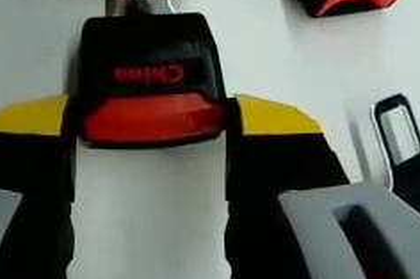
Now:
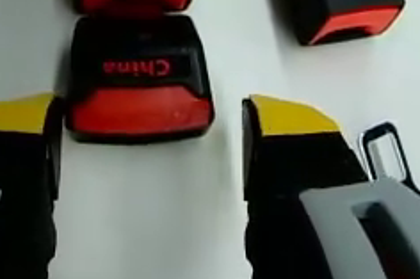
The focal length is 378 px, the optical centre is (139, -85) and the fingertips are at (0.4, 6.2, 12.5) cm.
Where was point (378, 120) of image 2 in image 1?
[390, 92]
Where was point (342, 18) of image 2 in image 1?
out of view
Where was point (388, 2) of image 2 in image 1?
out of view
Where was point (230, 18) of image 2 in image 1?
out of view
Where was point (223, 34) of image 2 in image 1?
[230, 7]
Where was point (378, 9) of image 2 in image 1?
out of view
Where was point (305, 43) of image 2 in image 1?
[313, 15]
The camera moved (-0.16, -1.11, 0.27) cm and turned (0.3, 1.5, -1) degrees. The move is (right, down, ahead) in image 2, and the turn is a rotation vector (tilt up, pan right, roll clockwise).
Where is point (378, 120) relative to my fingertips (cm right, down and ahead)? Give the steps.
In image 1: (390, 92)
Lens distortion: too large to triangulate
Depth by eye ~ 13.0 cm
Right of the camera ~ 11.1 cm
Down from the camera ~ 9.5 cm
Offset = (right, down, depth) - fingertips = (11.1, 9.5, 13.0) - (0.4, 6.2, 12.5) = (10.7, 3.3, 0.5) cm
Would closing now pinch that exact spot? no
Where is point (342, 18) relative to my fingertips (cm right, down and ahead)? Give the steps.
In image 1: out of view, so can't triangulate
Depth by eye ~ 13.9 cm
Right of the camera ~ 8.5 cm
Down from the camera ~ 4.4 cm
Offset = (right, down, depth) - fingertips = (8.5, 4.4, 13.9) - (0.4, 6.2, 12.5) = (8.1, -1.8, 1.4) cm
Would closing now pinch that exact spot? no
